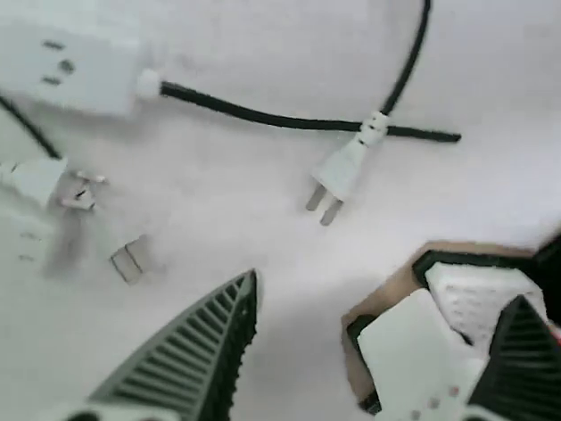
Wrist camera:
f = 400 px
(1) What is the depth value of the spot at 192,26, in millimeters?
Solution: 161mm
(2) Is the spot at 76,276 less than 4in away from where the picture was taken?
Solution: Nope
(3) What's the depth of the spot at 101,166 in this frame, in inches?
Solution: 7.3in
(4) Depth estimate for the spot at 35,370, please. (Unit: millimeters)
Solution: 246mm
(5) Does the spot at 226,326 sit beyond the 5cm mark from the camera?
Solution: Yep
